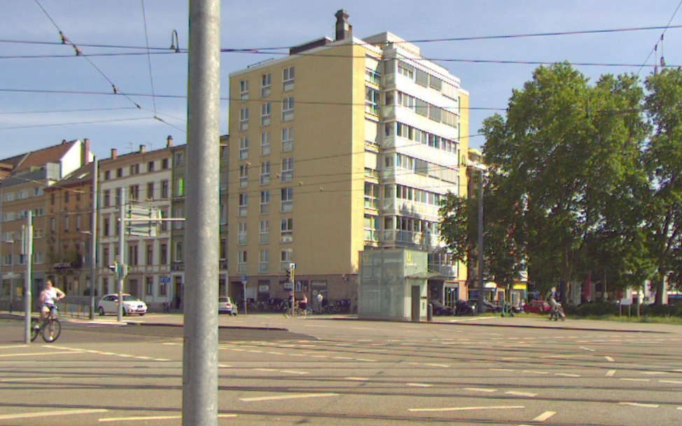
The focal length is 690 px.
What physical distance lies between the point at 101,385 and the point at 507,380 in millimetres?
6291

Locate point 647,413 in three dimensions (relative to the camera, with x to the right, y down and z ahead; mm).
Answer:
(3576, 2253, 7990)

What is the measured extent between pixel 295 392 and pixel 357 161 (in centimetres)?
5195

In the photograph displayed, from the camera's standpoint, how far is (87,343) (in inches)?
665

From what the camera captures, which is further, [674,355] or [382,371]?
[674,355]

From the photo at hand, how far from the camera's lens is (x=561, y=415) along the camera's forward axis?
25.7ft

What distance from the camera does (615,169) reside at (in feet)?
167

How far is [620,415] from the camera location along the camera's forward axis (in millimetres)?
7926

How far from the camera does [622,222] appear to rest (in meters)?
55.8

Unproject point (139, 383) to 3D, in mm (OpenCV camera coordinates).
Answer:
(-2995, 2435, 10001)

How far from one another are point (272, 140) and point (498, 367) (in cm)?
5413

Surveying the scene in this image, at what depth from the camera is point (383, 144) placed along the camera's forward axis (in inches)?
2480

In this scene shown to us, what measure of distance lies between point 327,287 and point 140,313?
23.3 m

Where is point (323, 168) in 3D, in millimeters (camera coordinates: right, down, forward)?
(-1587, -3666, 61079)

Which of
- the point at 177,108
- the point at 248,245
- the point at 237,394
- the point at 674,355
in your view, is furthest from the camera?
the point at 248,245

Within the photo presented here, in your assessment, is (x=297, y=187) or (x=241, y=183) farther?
(x=241, y=183)

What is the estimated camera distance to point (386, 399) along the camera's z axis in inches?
338

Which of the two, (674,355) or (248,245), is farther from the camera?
(248,245)

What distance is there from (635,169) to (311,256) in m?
26.8

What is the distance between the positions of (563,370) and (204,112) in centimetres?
1009

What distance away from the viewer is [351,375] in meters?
11.4

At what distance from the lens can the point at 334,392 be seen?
9.27 metres

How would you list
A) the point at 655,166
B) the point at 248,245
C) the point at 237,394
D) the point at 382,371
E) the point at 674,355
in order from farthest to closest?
the point at 248,245 → the point at 655,166 → the point at 674,355 → the point at 382,371 → the point at 237,394
